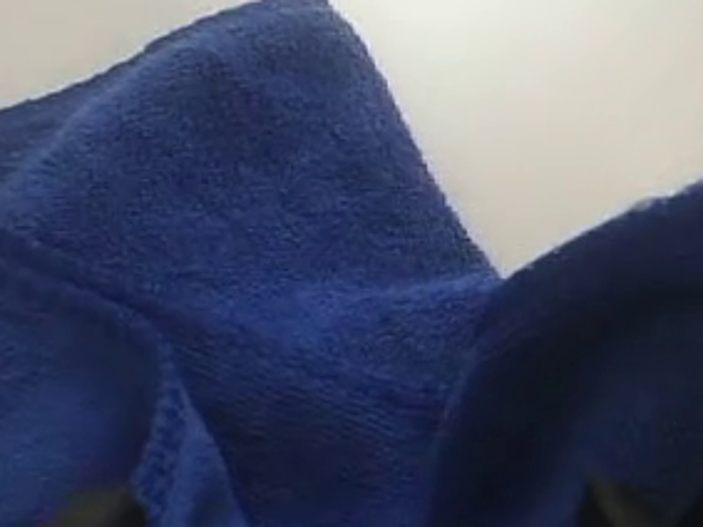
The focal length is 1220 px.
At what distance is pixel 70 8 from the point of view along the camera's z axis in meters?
0.263

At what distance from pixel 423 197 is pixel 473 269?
1.7 centimetres

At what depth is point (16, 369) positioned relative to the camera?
0.202m

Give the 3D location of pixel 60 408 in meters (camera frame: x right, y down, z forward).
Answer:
(-0.047, 0.024, 0.199)

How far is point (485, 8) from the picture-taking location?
0.936 ft

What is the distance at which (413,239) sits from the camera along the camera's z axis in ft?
0.753

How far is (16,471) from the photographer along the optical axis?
0.193 metres

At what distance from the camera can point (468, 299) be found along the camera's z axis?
0.217 meters

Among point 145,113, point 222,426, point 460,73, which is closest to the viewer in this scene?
point 222,426

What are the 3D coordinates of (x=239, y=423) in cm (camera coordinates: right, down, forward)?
(-1.8, 2.5, 19.3)

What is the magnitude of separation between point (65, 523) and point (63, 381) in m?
0.099

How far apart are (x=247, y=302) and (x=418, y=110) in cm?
7.4

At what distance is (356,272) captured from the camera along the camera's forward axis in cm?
22.4

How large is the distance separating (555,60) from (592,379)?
0.152 metres

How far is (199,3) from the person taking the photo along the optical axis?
0.270m

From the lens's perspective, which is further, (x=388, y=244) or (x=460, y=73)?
(x=460, y=73)

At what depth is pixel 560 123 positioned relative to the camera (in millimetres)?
272

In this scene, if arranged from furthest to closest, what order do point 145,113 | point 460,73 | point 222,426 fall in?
point 460,73
point 145,113
point 222,426

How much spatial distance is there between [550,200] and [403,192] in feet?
0.137

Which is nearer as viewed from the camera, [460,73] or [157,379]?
[157,379]

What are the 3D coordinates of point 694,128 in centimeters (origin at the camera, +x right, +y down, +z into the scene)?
(7.8, -3.1, 27.8)

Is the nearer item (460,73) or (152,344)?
(152,344)

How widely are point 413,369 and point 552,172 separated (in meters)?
0.081
